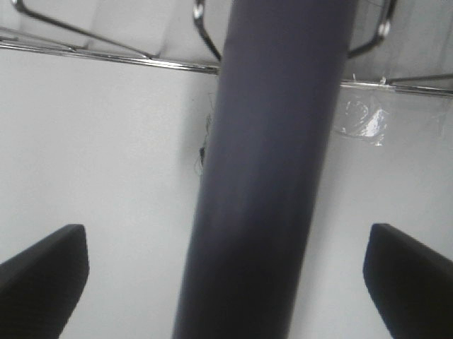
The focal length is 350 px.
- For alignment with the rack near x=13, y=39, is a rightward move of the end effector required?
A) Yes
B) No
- B) No
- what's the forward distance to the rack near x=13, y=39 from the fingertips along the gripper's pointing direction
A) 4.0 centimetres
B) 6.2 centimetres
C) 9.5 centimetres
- C) 9.5 centimetres
